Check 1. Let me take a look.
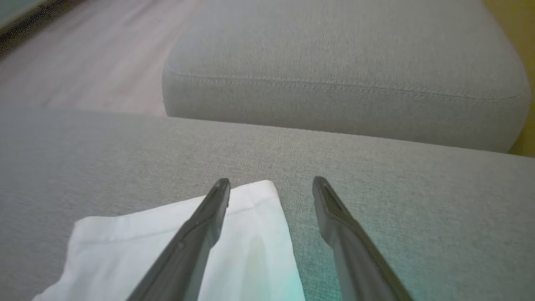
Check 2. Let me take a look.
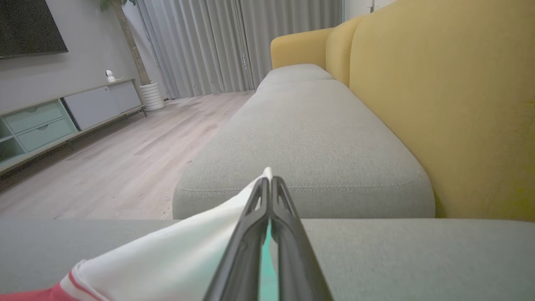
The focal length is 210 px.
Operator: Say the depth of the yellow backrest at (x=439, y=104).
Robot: 0.404 m.
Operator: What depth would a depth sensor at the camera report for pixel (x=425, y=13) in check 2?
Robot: 0.449 m.
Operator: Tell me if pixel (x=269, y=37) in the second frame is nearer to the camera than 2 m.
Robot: No.
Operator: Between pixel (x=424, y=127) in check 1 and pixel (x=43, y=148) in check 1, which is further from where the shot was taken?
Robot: Pixel (x=424, y=127) in check 1.
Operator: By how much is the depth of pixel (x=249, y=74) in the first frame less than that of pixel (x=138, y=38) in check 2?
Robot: 2.682 m.
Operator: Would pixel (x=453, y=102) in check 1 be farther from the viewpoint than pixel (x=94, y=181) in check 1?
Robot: Yes.
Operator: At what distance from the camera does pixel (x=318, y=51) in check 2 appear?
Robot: 2.222 m.
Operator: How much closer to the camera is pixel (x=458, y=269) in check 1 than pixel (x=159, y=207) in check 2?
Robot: 0.857 m.
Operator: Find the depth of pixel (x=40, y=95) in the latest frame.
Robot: 1.795 m.
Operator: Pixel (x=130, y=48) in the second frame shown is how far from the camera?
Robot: 2.607 m.
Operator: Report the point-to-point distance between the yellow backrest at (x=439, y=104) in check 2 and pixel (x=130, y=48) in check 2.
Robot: 3.378 m.
